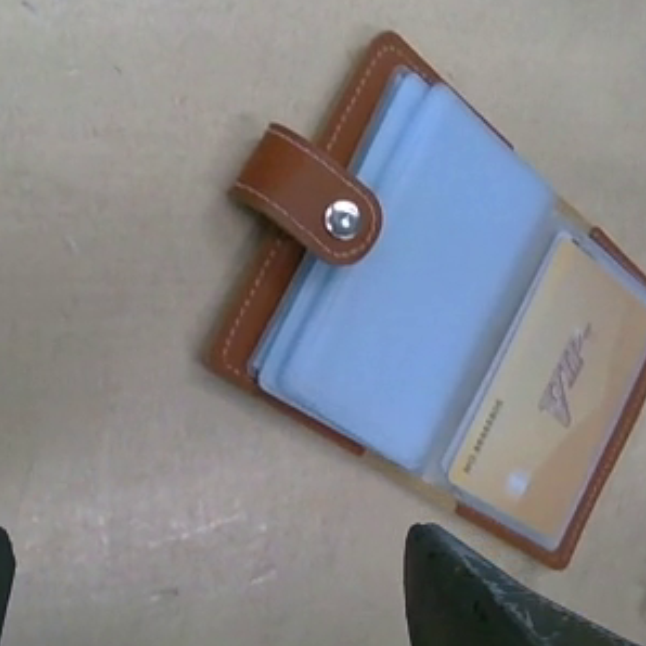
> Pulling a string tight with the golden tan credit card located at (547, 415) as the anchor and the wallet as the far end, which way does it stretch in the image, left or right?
Left.
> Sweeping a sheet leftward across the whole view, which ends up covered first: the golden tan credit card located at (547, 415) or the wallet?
The golden tan credit card.
